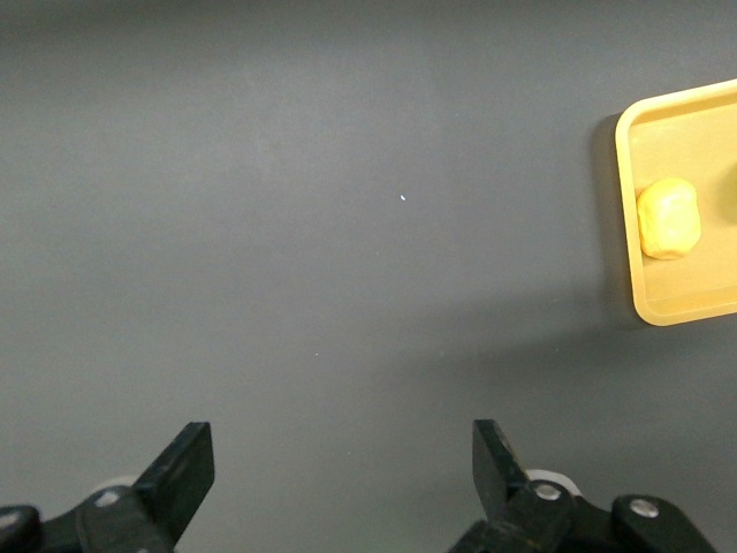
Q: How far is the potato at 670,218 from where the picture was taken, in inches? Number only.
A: 19.0
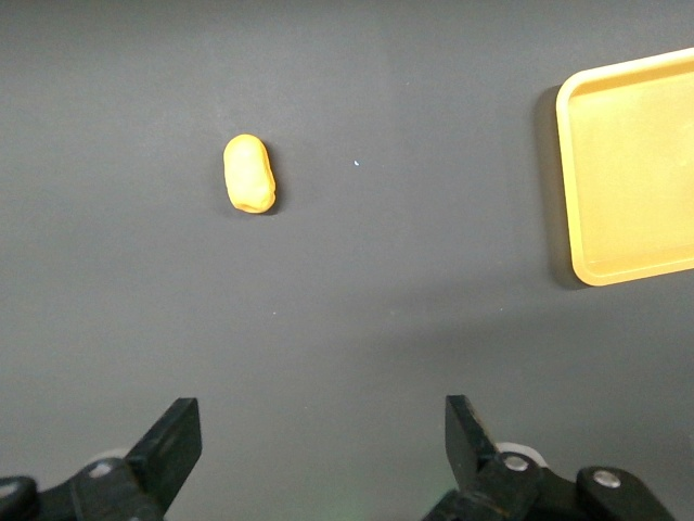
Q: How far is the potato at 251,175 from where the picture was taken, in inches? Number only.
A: 19.2
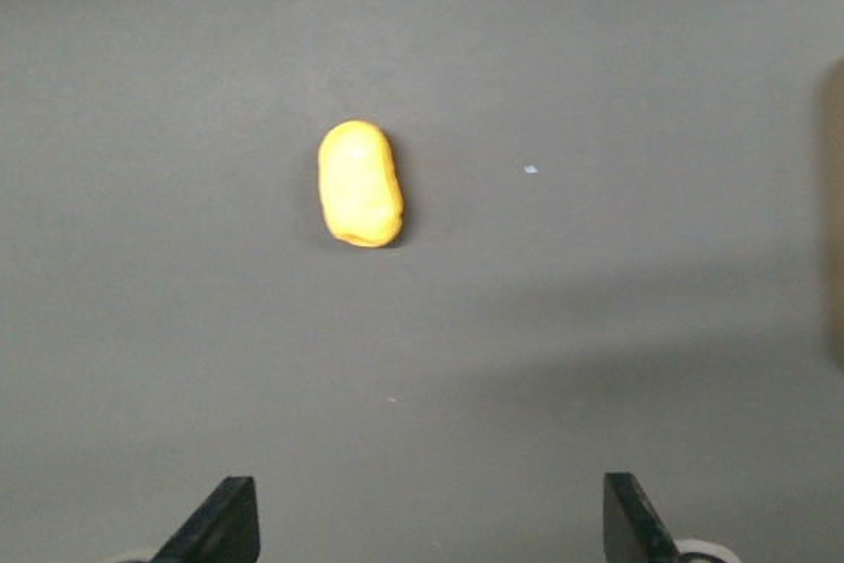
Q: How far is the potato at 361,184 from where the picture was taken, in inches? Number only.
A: 16.7
